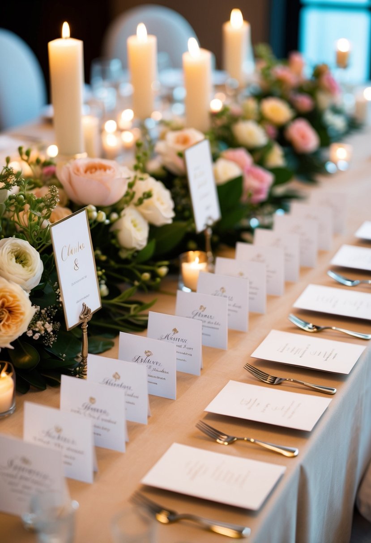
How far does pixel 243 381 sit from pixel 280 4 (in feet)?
14.0

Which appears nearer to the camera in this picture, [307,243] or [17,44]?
[307,243]

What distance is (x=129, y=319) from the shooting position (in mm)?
1428

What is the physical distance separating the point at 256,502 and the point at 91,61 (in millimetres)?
5256

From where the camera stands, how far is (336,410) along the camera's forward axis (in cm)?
115

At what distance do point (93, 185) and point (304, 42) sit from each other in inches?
161

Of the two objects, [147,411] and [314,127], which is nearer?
[147,411]

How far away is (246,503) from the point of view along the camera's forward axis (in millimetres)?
896

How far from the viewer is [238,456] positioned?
3.35ft

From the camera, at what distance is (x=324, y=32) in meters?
4.91

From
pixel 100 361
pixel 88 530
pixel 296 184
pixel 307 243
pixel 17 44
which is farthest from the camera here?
pixel 17 44

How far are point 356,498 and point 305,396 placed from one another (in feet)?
1.87

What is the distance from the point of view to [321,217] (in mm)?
1817

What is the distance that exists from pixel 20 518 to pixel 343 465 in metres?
0.63

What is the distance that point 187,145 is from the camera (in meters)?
1.75

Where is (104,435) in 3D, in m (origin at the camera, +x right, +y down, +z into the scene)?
(-0.13, 0.26, 1.04)

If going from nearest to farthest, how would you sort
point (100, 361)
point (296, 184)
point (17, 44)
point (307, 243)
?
point (100, 361)
point (307, 243)
point (296, 184)
point (17, 44)

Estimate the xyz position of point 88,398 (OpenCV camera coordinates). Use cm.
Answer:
(-15, 20, 103)

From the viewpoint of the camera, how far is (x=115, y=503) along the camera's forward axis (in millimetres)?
930

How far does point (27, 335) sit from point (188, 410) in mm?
325

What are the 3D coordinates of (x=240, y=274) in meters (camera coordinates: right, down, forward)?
(0.12, 0.01, 1.48)

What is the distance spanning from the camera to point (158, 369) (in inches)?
46.1

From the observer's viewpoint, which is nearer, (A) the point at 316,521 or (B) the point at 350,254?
(A) the point at 316,521
